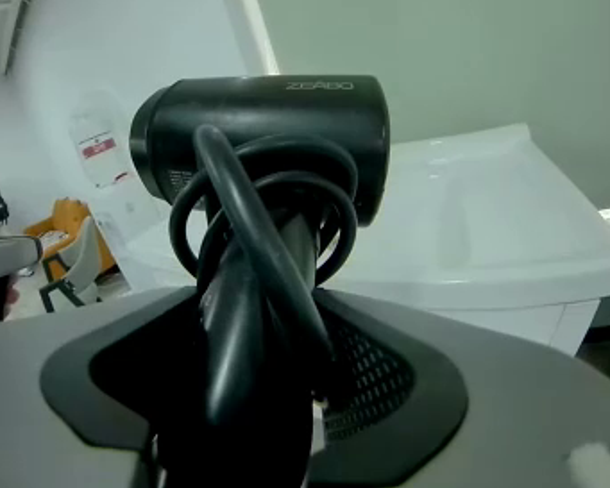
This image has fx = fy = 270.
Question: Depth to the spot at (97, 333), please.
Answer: Approx. 65 millimeters

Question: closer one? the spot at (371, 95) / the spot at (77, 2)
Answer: The spot at (371, 95)

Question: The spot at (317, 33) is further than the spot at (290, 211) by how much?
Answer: Approx. 587 millimeters

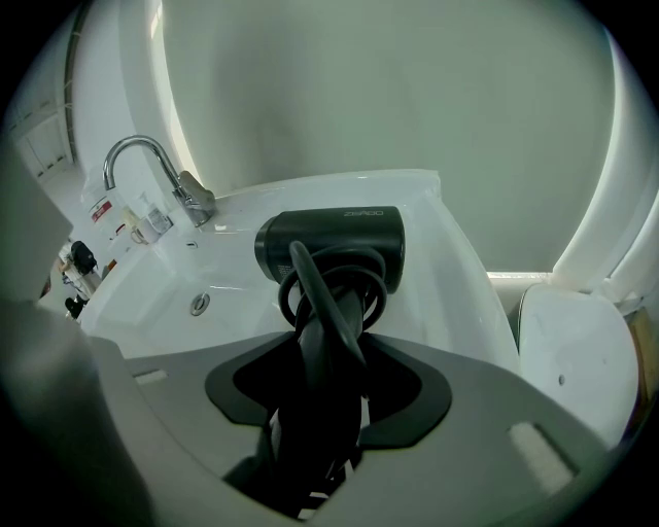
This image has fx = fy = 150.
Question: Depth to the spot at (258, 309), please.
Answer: Approx. 279 millimeters

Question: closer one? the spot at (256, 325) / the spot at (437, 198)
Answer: The spot at (437, 198)

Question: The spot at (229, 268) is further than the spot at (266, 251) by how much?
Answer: Approx. 172 millimeters

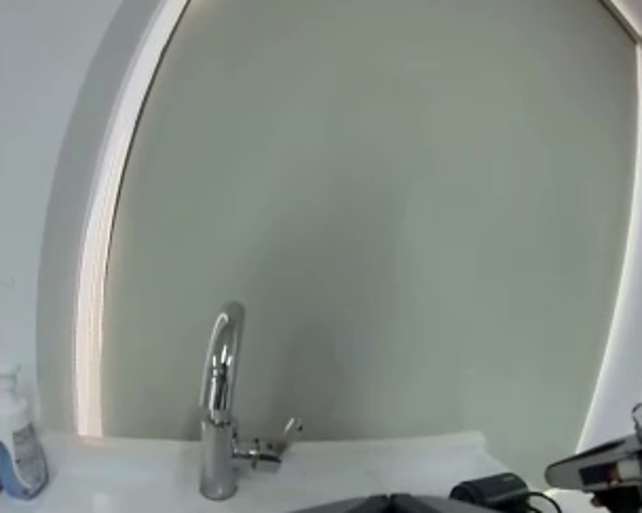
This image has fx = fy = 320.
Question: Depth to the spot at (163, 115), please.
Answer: Approx. 540 millimeters

